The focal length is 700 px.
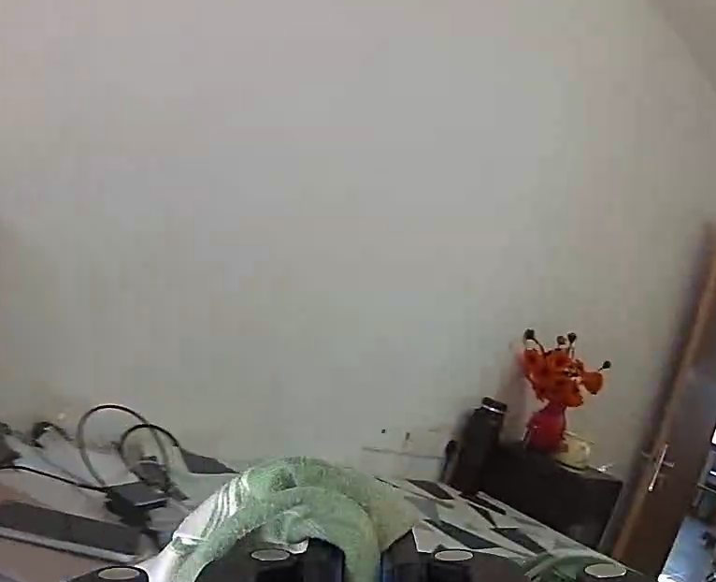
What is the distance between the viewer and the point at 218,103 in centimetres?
111.9

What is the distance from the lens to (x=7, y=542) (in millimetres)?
606

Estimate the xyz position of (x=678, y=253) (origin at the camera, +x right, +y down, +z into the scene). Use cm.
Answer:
(120.9, -16.3, 245.1)

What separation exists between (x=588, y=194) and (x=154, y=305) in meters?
1.33

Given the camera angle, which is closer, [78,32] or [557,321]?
[78,32]

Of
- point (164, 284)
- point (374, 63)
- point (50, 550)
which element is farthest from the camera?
point (374, 63)

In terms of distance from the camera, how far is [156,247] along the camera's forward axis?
3.580ft

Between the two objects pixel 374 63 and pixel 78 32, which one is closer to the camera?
pixel 78 32

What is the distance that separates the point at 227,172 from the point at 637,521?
89.46 inches

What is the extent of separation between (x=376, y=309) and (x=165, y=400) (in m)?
0.49

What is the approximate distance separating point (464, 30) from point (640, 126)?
0.93m

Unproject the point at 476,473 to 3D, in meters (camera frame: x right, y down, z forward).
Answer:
(0.286, 0.438, 1.629)

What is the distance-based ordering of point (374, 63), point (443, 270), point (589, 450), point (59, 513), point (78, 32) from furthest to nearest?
point (589, 450) > point (443, 270) > point (374, 63) > point (78, 32) > point (59, 513)

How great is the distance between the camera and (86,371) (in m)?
1.03

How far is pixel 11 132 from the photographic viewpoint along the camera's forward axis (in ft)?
2.95

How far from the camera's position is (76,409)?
1.03 metres

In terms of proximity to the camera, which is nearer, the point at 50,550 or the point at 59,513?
the point at 50,550

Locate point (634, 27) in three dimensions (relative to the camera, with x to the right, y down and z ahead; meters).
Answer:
(0.868, -0.853, 1.990)

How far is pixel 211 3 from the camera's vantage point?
107.3cm

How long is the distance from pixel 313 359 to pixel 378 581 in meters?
1.25

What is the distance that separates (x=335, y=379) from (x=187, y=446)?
0.34m

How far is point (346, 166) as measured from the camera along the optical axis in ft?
4.35

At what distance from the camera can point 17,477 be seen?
81.7cm
